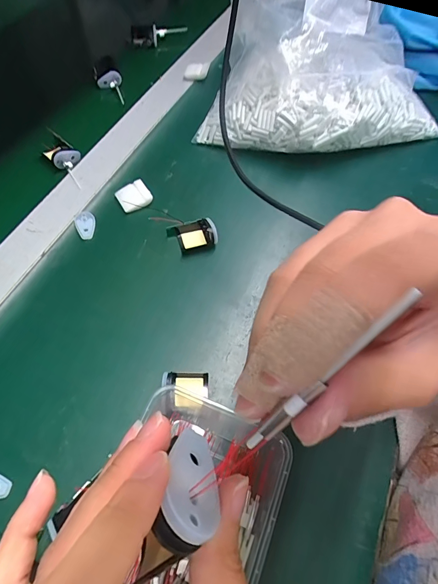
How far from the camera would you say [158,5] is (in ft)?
3.539

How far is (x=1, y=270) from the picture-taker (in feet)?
1.191

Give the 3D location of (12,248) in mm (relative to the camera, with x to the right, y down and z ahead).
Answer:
(-226, -48, 378)

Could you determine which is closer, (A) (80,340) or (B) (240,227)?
(A) (80,340)

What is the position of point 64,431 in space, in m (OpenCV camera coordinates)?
(-0.132, 0.119, 0.295)

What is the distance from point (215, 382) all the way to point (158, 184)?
0.827ft

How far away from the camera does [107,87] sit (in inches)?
20.45

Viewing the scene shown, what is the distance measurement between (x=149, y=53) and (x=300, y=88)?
319 mm

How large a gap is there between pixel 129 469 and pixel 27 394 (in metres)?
0.256

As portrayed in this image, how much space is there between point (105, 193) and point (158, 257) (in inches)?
4.33

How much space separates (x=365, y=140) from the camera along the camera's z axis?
45.5cm

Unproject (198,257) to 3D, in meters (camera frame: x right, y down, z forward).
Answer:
(-0.023, -0.039, 0.384)

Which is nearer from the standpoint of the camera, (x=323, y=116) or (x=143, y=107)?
(x=323, y=116)

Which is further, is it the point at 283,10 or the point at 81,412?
the point at 283,10

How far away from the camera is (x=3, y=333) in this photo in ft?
1.089

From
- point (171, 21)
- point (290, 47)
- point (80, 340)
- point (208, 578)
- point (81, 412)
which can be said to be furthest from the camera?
point (171, 21)

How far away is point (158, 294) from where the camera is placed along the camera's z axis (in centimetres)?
36.2

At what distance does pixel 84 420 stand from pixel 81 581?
25.1 centimetres

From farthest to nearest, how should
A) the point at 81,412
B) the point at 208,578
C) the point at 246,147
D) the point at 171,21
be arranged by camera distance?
the point at 171,21 > the point at 246,147 > the point at 81,412 > the point at 208,578

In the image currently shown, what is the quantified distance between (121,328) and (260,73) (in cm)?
35.4

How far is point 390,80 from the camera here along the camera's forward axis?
1.488ft

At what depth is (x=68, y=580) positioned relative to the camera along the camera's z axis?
7.2 cm

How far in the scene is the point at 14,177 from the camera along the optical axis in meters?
0.433
